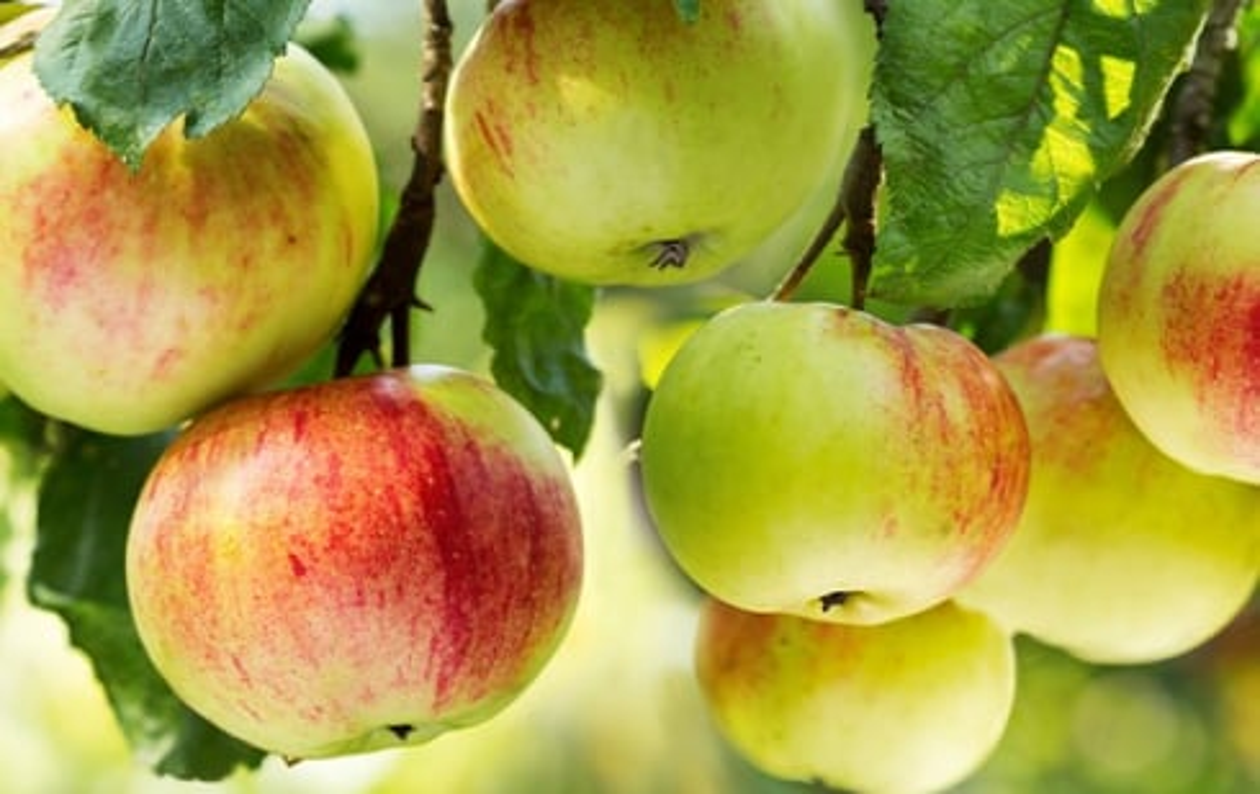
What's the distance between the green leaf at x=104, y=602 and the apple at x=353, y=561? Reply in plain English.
The real-world distance between the green leaf at x=104, y=602 and the apple at x=353, y=561 is approximately 11.5 centimeters.
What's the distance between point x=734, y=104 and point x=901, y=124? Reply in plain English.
The real-world distance between point x=734, y=104 and point x=901, y=124 is approximately 5.2 centimeters.
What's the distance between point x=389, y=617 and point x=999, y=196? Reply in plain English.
The real-world distance between point x=389, y=617 and point x=999, y=196 is approximately 11.6 centimeters.
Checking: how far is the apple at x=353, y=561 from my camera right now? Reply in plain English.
Judging by eye, the apple at x=353, y=561 is 52.7 centimeters from the camera.
